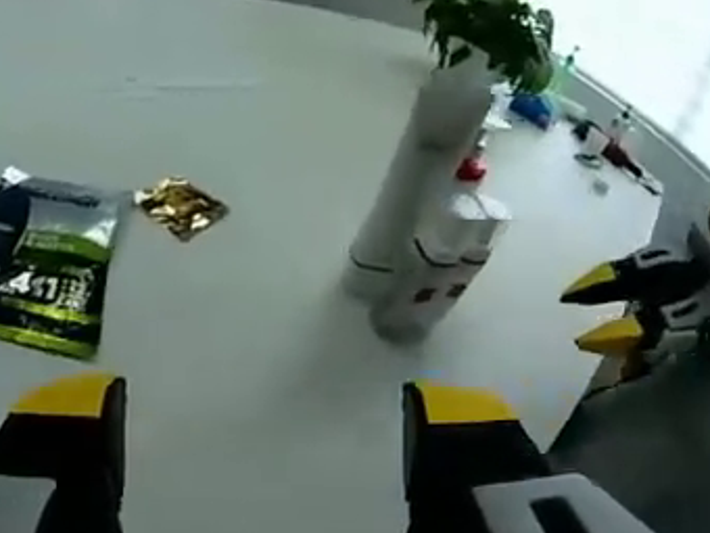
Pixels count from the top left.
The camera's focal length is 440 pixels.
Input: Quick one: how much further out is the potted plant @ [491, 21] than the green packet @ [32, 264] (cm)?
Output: 63.9 centimeters
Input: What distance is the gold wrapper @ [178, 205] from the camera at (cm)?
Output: 35.0 centimeters
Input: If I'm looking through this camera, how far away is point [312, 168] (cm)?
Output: 48.5 centimeters
